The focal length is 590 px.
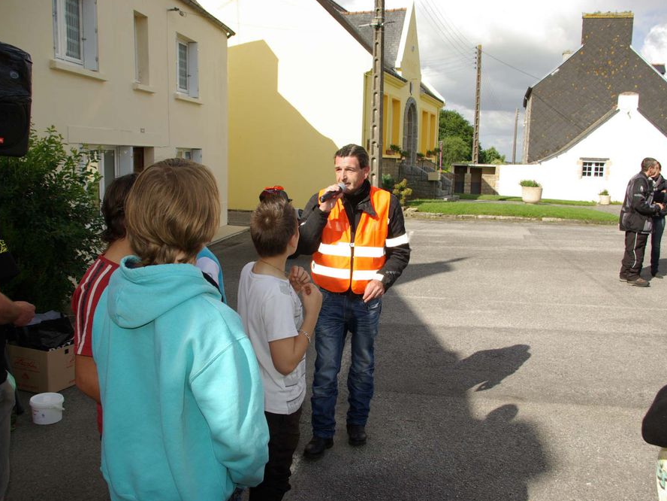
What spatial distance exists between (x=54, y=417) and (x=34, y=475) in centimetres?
76

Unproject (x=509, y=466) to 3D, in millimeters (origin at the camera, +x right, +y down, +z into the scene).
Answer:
(1117, 1365, 3749)

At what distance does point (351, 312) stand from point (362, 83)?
1913 centimetres

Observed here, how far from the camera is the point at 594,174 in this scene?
117ft

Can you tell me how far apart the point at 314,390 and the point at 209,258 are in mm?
1801

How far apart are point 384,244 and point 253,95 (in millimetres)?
19702

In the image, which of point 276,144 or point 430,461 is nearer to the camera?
point 430,461

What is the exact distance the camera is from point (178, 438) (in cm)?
164

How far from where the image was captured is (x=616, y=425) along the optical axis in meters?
4.40

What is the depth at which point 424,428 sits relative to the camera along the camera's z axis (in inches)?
169

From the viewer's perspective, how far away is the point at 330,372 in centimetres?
384

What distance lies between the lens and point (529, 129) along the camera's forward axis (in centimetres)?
4385

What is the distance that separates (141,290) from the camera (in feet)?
5.28

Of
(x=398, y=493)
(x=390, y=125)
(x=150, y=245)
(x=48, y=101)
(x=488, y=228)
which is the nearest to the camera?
(x=150, y=245)

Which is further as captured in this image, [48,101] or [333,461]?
[48,101]

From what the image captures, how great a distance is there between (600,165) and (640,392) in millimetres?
33631

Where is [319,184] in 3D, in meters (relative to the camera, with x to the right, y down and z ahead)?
(-0.52, -2.46, 22.14)

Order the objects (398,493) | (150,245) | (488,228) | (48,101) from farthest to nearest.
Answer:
1. (488,228)
2. (48,101)
3. (398,493)
4. (150,245)

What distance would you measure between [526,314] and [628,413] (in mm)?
3252

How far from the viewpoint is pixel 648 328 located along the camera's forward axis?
715 centimetres

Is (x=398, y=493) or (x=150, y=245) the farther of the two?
(x=398, y=493)

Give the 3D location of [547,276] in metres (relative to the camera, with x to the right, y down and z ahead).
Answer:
(3.87, 0.47, 10.68)

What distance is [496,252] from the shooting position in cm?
1370
